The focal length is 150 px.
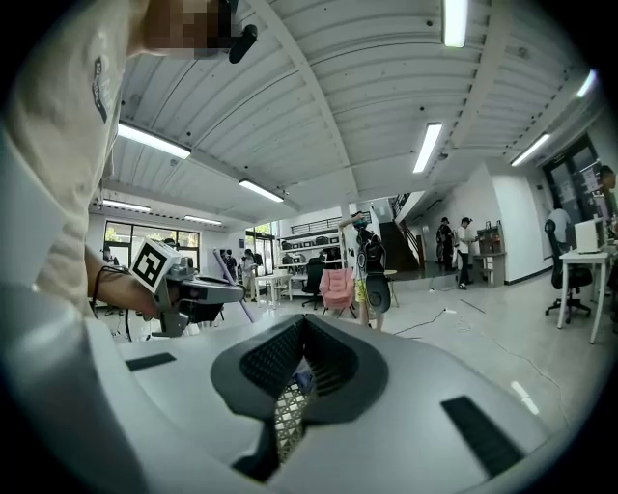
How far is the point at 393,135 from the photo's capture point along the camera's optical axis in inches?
70.65

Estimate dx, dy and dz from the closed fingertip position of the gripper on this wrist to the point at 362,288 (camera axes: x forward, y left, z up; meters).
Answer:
(1.533, -0.646, -0.468)

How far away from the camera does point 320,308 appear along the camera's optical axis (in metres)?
2.954

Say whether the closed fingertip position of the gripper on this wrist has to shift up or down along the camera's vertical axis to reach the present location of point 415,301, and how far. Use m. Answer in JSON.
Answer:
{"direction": "down", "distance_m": 1.094}

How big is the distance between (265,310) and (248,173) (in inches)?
117.34

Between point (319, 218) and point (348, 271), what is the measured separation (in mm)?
2614

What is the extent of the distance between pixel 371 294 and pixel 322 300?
2.118 metres

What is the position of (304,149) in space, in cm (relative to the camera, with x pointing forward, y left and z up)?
(212.6, 6.7, 156.5)

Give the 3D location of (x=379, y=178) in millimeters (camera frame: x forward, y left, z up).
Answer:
(3123, -1705, 1612)

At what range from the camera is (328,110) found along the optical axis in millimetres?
1282

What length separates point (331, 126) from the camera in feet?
5.027

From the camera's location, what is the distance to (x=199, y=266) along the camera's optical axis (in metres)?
4.745

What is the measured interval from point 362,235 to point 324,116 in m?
1.482

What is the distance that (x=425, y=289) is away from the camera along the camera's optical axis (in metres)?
3.028

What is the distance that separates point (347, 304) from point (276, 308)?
5.668 ft

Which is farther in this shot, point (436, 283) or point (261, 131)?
point (436, 283)

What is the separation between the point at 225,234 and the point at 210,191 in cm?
256.6

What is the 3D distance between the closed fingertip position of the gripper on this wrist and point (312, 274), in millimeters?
3377

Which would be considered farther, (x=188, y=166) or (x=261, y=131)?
(x=188, y=166)

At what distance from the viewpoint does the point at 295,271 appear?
4.178 m

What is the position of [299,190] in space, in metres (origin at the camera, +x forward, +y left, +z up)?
(3.525, 0.224, 1.370)

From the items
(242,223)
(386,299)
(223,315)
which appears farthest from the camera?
(242,223)

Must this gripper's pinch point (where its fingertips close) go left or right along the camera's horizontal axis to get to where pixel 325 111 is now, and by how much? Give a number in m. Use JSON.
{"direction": "right", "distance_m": 0.200}

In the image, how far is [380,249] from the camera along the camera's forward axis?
5.142 feet

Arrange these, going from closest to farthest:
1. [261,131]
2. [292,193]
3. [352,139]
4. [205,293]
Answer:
[205,293], [261,131], [352,139], [292,193]

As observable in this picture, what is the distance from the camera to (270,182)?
3.056 m
